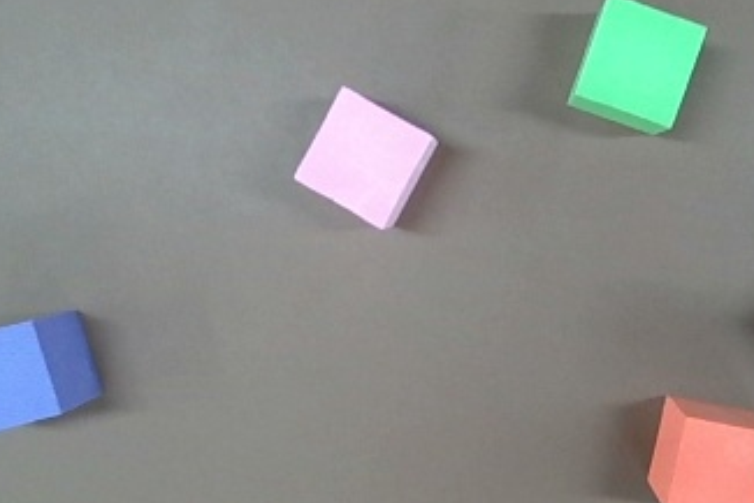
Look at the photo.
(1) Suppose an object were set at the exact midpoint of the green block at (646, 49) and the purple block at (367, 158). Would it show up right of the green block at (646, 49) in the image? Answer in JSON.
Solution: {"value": "no"}
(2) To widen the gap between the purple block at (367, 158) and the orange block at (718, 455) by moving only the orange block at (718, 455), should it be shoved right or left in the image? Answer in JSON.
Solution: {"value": "right"}
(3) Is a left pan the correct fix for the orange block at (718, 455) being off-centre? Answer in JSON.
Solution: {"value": "no"}
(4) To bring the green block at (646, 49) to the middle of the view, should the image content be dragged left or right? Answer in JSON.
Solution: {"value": "left"}
